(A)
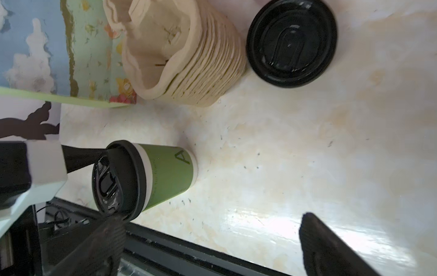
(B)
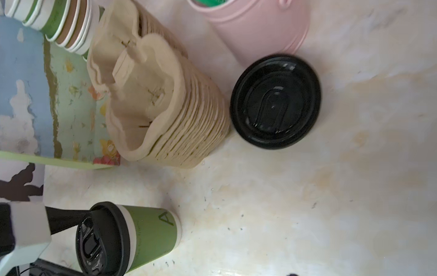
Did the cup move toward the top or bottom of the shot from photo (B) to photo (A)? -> top
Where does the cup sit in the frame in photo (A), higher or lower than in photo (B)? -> higher
